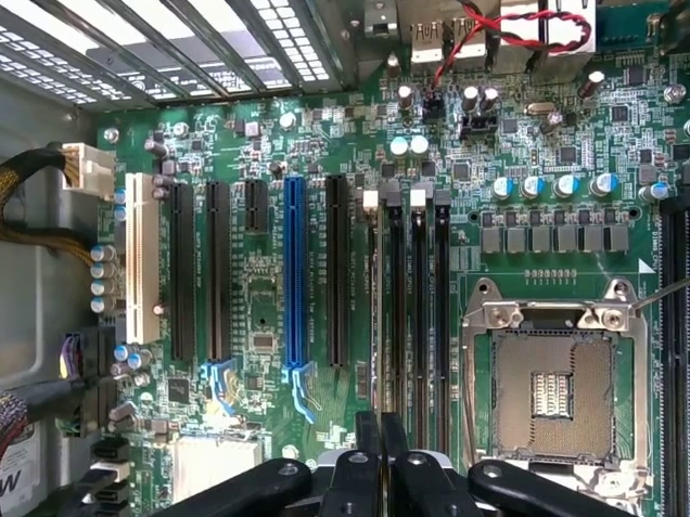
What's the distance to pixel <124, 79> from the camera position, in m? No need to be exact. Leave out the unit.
0.20
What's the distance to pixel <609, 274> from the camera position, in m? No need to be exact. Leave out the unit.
0.18
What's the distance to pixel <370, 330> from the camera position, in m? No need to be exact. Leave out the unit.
0.20
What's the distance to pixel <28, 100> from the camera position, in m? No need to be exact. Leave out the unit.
0.20
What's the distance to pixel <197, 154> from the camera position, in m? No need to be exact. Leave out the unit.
0.22
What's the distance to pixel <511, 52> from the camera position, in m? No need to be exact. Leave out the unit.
0.17
